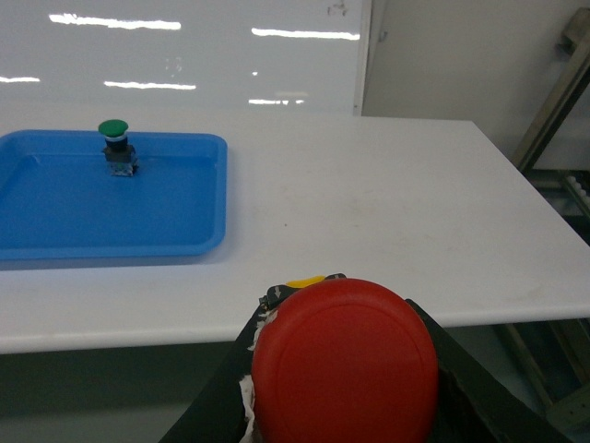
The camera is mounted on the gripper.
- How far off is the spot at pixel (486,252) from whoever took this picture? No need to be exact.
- Its depth is about 53 cm.
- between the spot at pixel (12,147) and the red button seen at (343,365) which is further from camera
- The spot at pixel (12,147).
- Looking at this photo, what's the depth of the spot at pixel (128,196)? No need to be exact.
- It's 52 cm away.
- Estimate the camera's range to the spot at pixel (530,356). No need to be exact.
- The spot at pixel (530,356) sits about 117 cm away.
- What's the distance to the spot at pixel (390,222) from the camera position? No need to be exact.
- It's roughly 55 cm from the lens.
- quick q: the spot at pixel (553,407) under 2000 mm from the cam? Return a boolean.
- True
